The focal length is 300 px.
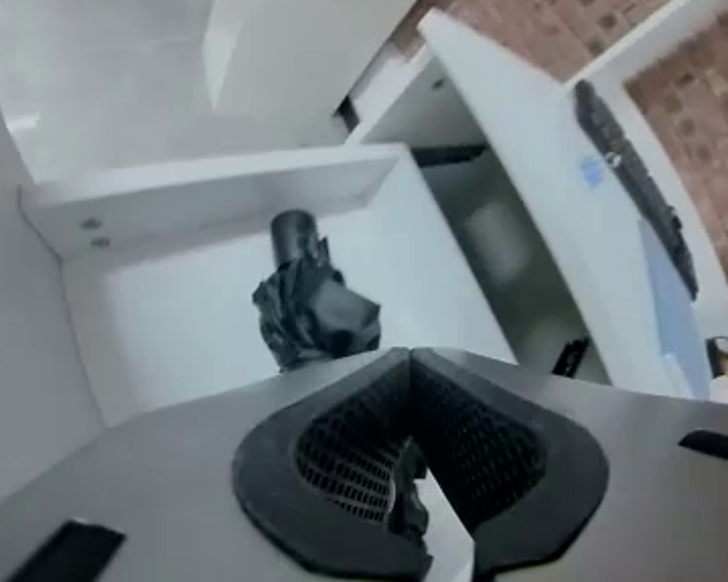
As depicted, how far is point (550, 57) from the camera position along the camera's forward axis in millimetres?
533

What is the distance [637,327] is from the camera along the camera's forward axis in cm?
18.1

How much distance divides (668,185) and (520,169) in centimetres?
59.1

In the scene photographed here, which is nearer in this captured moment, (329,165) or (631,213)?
(329,165)

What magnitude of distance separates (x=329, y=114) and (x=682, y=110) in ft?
3.632

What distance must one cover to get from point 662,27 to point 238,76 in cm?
96.4

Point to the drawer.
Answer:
[183, 335]

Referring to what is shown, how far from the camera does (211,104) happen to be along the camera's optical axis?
80.0 centimetres

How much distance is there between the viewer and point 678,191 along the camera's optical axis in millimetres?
409

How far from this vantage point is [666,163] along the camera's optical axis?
0.405 meters

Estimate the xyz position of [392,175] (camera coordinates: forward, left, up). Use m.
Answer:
(0.289, -0.027, 0.114)

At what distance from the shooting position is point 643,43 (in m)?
0.248

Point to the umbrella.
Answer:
[309, 303]

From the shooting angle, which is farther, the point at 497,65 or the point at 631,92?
the point at 631,92

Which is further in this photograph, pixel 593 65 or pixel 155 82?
pixel 155 82

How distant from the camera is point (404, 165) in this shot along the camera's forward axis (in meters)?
0.279

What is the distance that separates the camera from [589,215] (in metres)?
0.186

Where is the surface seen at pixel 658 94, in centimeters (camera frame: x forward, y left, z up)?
(39.4, -64.7, 38.5)

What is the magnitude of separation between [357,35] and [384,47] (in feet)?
0.760
